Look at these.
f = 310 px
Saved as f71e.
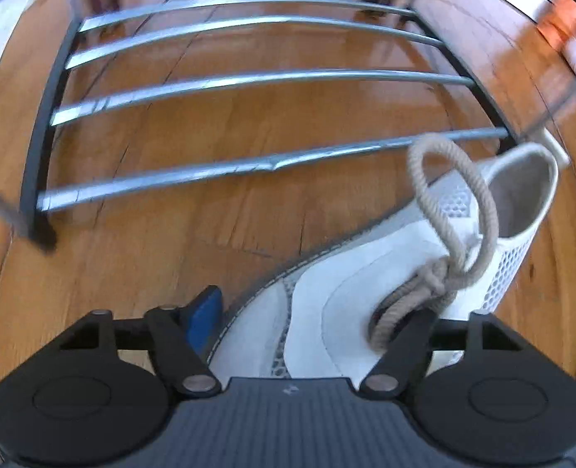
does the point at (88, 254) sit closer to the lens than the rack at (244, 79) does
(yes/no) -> yes
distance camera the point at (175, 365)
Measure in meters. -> 0.069 m
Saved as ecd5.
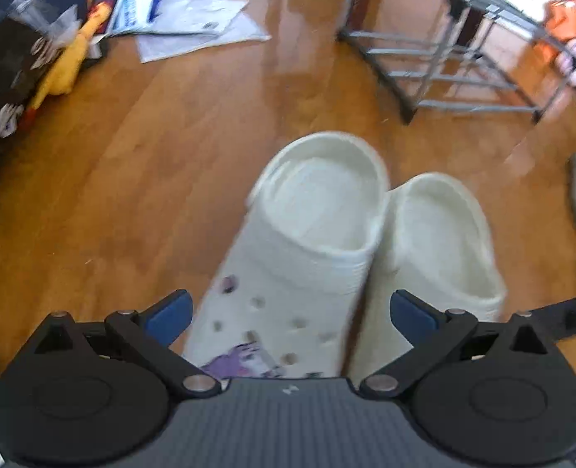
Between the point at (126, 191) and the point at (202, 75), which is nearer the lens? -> the point at (126, 191)
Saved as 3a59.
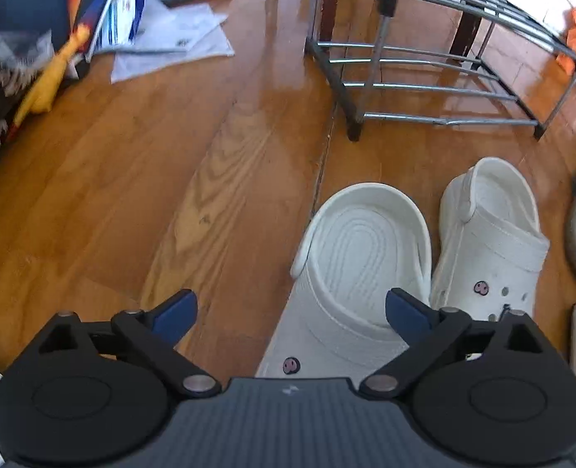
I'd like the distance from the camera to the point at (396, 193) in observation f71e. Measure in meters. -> 0.216 m
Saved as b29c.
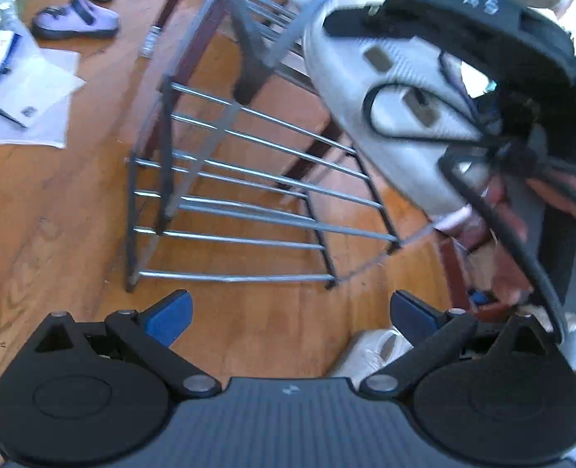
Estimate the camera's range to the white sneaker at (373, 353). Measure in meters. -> 0.527 m
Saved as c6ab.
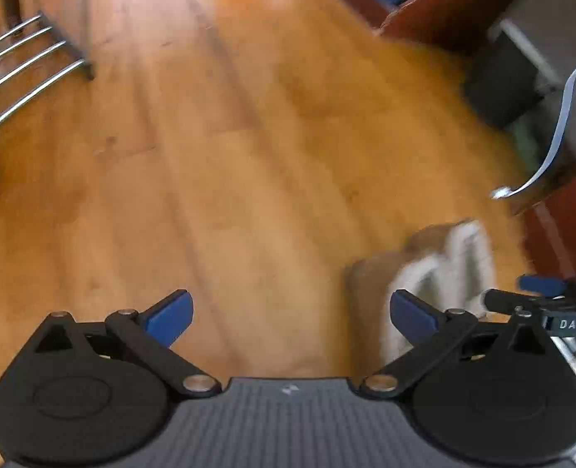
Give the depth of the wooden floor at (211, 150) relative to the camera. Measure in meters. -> 0.350 m
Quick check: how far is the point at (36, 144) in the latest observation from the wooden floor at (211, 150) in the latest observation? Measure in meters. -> 0.224 m
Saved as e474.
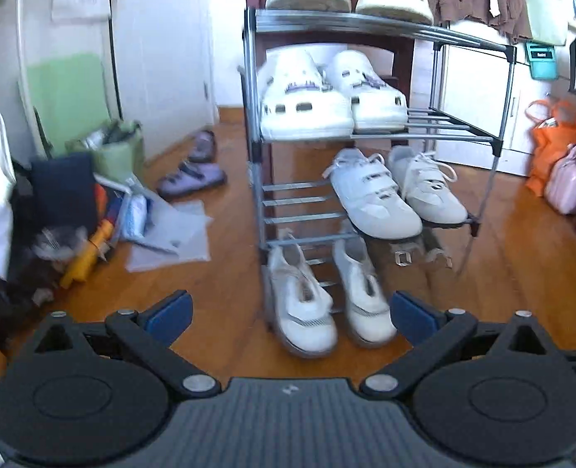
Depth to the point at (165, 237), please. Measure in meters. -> 0.871 m
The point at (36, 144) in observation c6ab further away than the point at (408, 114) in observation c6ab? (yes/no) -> no
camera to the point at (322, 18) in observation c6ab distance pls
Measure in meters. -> 0.581 m
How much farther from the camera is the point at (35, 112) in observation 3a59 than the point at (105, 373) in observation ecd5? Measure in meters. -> 0.311 m
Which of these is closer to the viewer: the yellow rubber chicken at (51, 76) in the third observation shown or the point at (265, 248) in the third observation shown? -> the point at (265, 248) in the third observation shown
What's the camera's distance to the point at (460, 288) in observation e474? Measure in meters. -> 0.679 m
